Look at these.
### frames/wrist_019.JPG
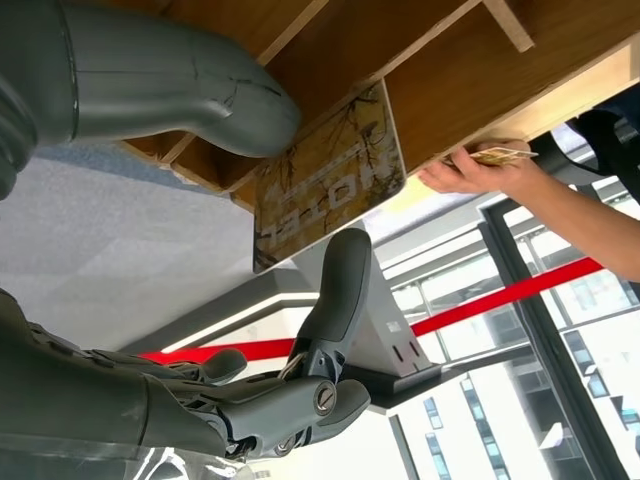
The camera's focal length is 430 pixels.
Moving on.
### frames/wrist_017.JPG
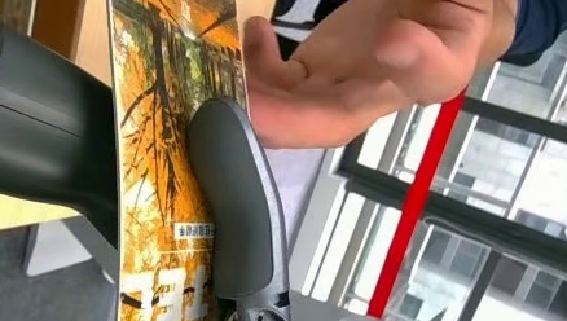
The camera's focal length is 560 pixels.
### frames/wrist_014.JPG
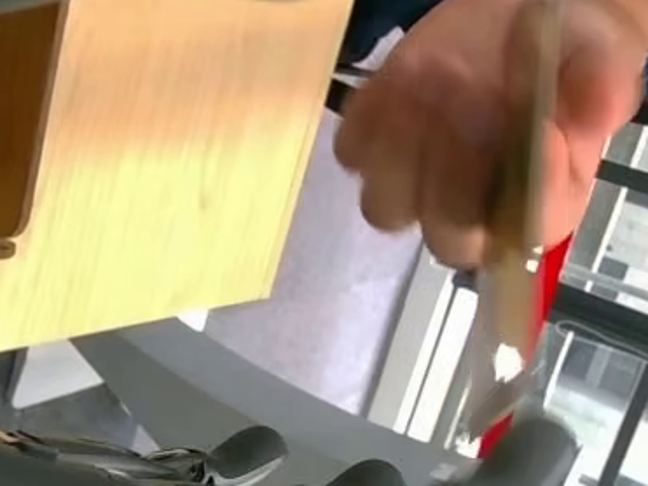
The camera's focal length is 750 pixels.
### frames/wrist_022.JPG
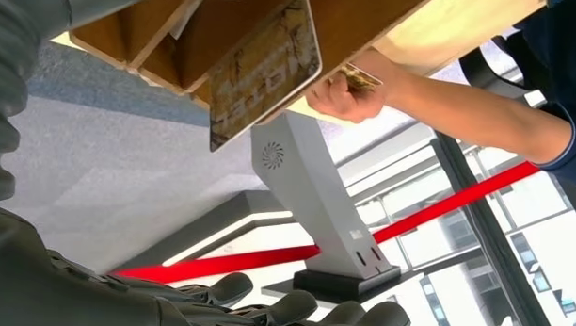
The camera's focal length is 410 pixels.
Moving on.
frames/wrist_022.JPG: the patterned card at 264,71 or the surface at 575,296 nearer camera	the patterned card at 264,71
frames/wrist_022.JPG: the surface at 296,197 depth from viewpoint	4.3 ft
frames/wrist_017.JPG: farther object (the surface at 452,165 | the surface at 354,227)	the surface at 354,227
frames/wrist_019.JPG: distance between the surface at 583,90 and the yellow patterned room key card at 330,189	1.5 ft
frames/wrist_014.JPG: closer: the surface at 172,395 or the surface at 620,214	the surface at 172,395
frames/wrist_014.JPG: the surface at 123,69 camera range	1.5 ft
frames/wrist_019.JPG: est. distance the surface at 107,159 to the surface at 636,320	10.7 ft
